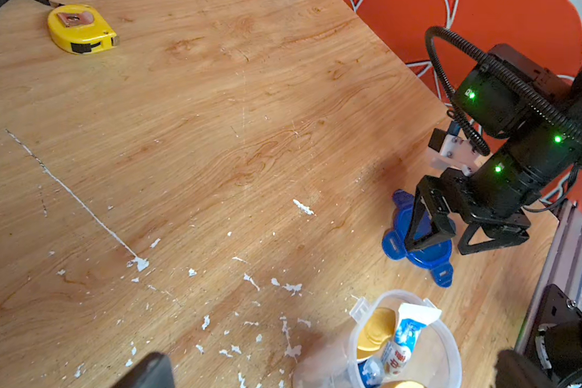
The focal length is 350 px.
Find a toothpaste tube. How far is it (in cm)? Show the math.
Pixel: (417, 317)
Endpoints: (383, 363), (423, 305)
Size in the image = √((423 − 383)² + (363 − 305)²) = 70 px
Real size ≈ 4.9 cm
Distance = focal length × real size ÷ size in the image = 350 × 4.9 ÷ 70 = 24.5 cm
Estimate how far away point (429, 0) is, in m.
0.685
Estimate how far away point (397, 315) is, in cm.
24.9
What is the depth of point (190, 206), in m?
0.364
